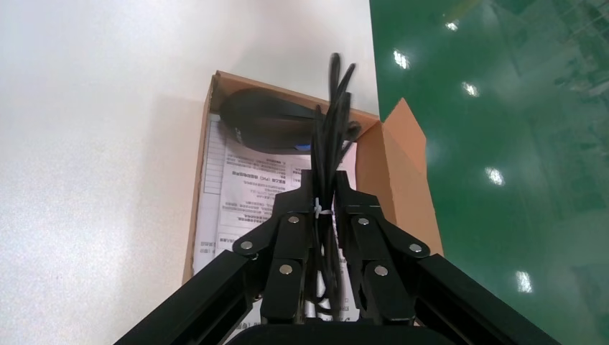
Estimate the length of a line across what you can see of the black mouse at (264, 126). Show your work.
Physical size ≈ 5.0 cm
Edges: (259, 151), (272, 93)
Apparent size = sqrt((272 - 259)^2 + (151 - 93)^2) = 59 px
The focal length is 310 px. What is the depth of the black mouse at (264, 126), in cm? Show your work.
Depth = focal length * physical size / apparent size = 310 * 5.0 / 59 = 26.3 cm
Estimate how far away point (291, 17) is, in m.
0.394
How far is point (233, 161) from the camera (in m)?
0.288
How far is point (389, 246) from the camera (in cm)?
10.2
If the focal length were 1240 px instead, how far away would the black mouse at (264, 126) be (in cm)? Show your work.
Depth = focal length * physical size / apparent size = 1240 * 5.0 / 59 = 105.1 cm
